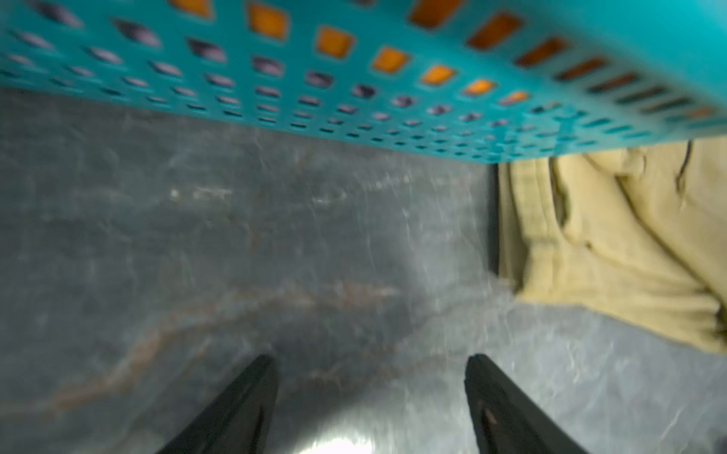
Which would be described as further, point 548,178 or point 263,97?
point 548,178

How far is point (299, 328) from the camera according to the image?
4.12 inches

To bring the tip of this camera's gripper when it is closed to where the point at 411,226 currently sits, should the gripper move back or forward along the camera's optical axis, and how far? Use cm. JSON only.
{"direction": "forward", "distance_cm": 3.6}

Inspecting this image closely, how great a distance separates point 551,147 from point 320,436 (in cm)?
15.0

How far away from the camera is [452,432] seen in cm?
12.6

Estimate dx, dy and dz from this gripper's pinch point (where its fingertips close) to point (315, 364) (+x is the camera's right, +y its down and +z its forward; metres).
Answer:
(-0.020, 0.004, 0.010)

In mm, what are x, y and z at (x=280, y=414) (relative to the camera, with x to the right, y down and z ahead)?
(-32, 69, 98)

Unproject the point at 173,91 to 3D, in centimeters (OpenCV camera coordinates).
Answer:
(-5.7, -3.7, 7.6)

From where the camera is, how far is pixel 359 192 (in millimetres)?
122

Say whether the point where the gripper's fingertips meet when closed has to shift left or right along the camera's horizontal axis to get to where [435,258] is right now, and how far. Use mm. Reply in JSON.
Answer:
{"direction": "right", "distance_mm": 38}

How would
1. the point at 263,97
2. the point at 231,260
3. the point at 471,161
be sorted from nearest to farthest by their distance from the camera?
1. the point at 263,97
2. the point at 231,260
3. the point at 471,161

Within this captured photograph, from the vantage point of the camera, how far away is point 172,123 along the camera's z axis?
0.315 ft

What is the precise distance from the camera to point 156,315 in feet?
0.287

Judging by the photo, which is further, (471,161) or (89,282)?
(471,161)

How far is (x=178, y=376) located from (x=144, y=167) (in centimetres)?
7.0

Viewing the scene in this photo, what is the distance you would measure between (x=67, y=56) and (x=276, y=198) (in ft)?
0.211

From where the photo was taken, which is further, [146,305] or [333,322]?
[333,322]

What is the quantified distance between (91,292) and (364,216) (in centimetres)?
10.0

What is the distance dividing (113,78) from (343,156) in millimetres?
79

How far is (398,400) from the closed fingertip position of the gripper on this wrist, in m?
0.037

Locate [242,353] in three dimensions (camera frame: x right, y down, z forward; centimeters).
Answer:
(-4.6, 4.6, 9.6)

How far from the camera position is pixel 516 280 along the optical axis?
0.449 ft

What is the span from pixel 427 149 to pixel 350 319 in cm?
8.5

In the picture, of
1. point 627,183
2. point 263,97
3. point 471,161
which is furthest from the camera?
point 627,183

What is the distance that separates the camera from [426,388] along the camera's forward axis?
0.404 feet

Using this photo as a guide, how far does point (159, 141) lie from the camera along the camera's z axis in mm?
94

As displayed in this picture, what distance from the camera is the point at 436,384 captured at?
0.412 feet
